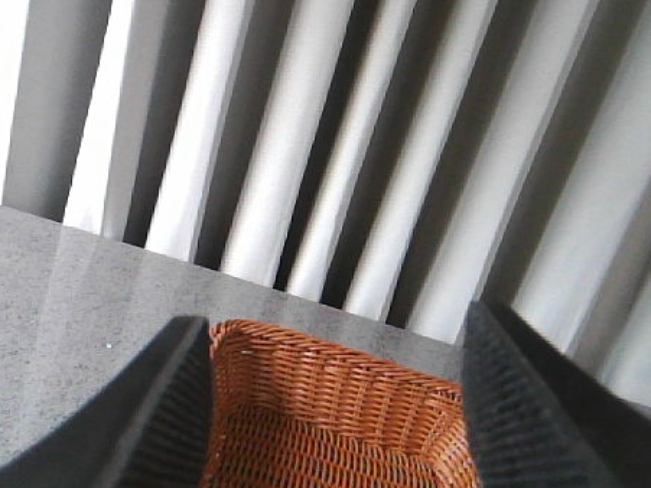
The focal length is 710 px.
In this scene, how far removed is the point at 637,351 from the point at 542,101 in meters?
0.315

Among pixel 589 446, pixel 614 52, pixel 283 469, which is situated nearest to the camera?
pixel 589 446

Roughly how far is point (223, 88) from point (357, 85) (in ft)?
0.454

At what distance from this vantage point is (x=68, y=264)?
71.5cm

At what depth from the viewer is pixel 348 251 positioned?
78.5 centimetres

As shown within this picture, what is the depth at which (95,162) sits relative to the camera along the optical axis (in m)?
0.760

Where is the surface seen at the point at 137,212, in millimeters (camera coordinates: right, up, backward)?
(-211, 36, -807)

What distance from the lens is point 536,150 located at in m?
0.709

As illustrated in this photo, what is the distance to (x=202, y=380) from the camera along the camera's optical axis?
110 millimetres

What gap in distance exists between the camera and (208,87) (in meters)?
0.721

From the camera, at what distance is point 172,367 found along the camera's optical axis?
0.316 ft

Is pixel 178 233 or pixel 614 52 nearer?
pixel 614 52

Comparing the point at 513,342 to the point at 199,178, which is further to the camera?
the point at 199,178

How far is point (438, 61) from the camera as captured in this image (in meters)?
0.689

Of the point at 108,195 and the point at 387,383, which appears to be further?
the point at 108,195

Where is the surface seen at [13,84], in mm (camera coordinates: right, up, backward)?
(-317, 163, -726)

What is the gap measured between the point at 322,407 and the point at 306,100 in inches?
12.14

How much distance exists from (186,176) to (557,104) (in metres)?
0.393

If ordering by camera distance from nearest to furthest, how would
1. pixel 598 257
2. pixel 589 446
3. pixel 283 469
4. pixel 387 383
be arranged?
1. pixel 589 446
2. pixel 283 469
3. pixel 387 383
4. pixel 598 257

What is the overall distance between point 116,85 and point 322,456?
0.421 meters

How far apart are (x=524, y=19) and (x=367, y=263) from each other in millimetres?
304

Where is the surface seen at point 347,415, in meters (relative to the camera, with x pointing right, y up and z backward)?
(0.018, -0.135, -0.578)

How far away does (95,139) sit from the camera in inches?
29.55
